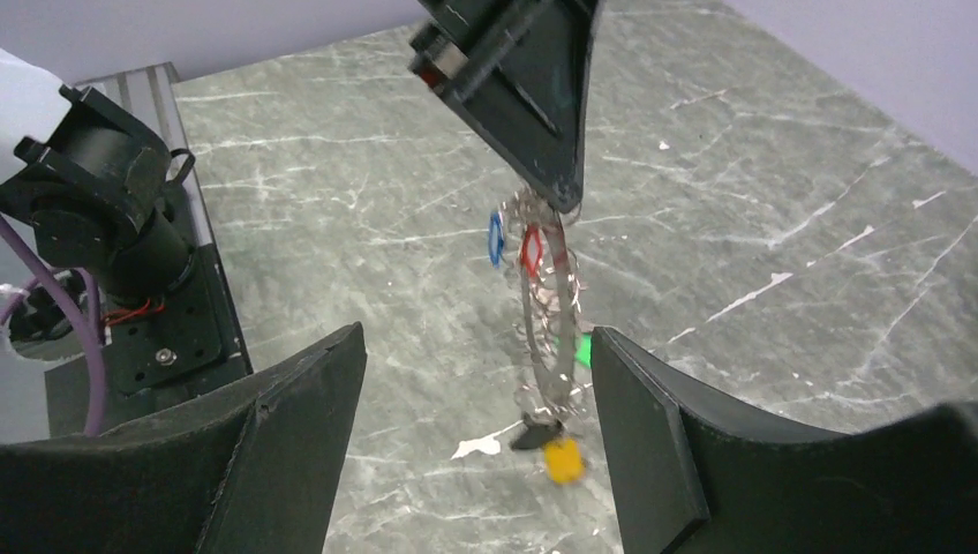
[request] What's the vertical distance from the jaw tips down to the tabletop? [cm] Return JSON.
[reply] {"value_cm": 21.5}
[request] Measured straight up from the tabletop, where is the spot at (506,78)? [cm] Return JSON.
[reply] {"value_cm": 23.3}
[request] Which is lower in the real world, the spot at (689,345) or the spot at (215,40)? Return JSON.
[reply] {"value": "spot at (689,345)"}
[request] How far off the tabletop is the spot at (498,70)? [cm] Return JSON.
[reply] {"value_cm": 23.6}
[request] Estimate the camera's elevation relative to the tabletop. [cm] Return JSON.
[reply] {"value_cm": 34.9}
